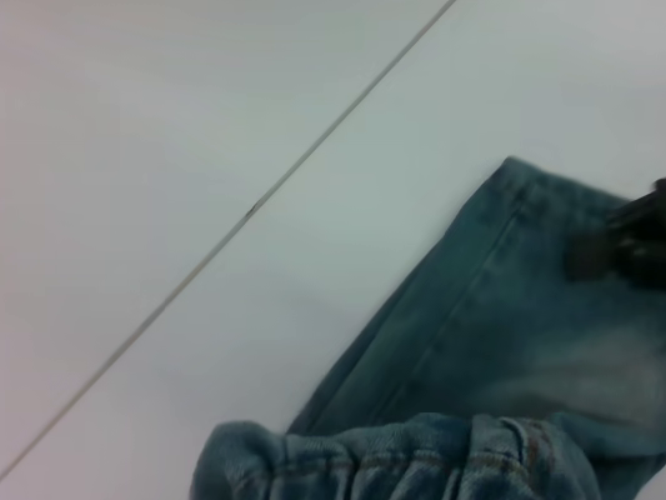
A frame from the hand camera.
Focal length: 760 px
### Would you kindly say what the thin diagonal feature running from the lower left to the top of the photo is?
It is a thin grey line, like a seam or gap, running across the white surface.

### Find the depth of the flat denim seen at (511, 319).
roughly 46.4 centimeters

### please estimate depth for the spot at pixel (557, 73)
roughly 61.6 centimeters

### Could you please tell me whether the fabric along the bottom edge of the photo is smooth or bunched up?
Bunched up

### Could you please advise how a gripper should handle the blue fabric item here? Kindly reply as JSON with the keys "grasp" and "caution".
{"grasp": "pinch a thick, raised fold of the fabric", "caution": "lift slowly so the soft fabric does not slip or tangle"}

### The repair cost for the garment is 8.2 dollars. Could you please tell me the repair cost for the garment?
The repair cost for the garment is 8.2 dollars.

